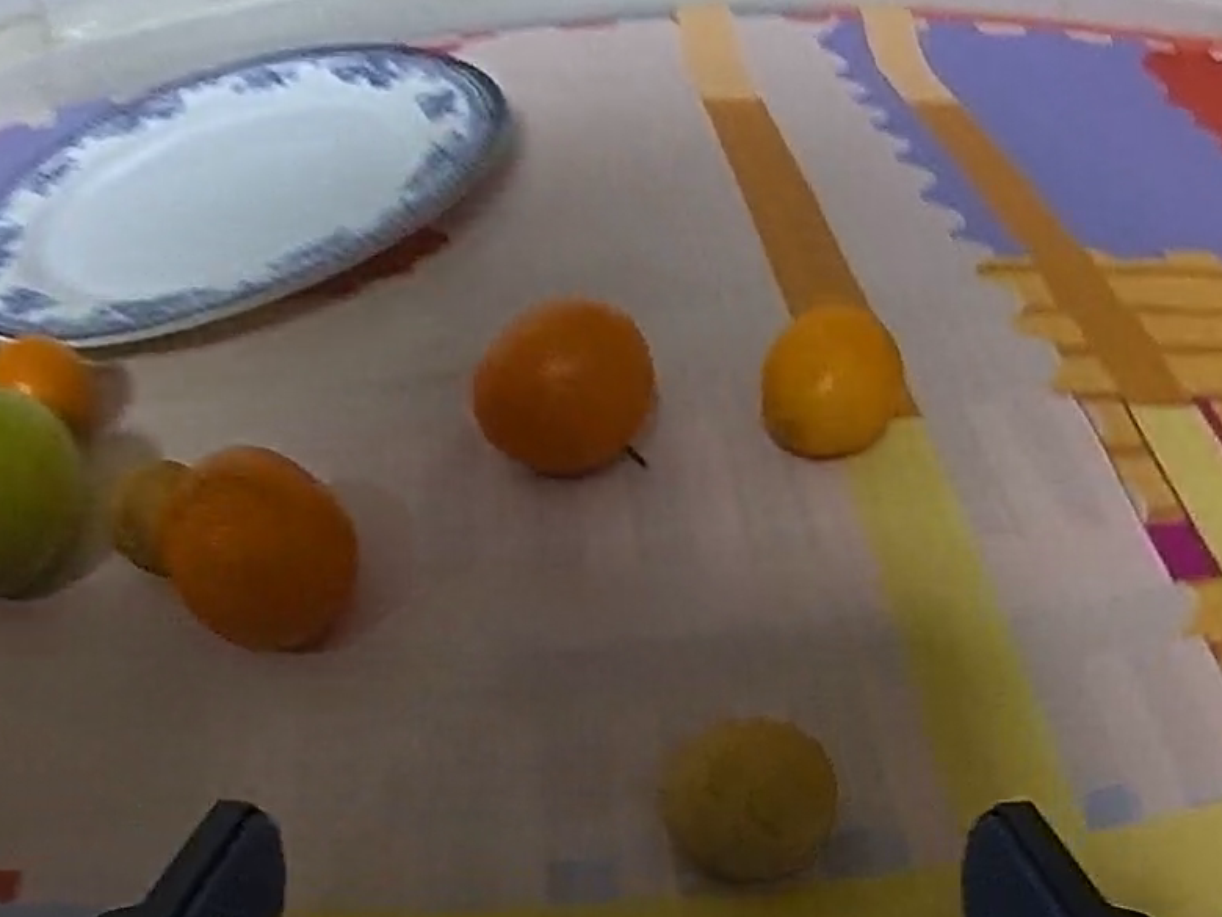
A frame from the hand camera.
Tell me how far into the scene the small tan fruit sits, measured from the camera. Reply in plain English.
Somewhere near 14.8 cm.

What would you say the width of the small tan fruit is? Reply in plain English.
It's about 3.0 cm across.

